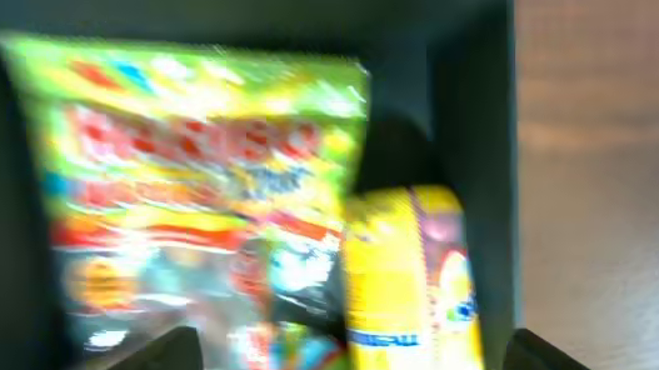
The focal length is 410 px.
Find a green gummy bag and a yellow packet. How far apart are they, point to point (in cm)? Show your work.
Green gummy bag: at (196, 219), depth ≈ 16.8 cm
Yellow packet: at (415, 299), depth ≈ 15.9 cm
Offset across the image ≈ 9.4 cm
Depth offset = 16.8 − 15.9 = 0.9 cm
Distance = √(offset across the image² + depth offset²) = √(9.4² + 0.9²) = 9.4 cm
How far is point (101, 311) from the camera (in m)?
0.171
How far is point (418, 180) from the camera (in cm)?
21.4
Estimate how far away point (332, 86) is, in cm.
17.8
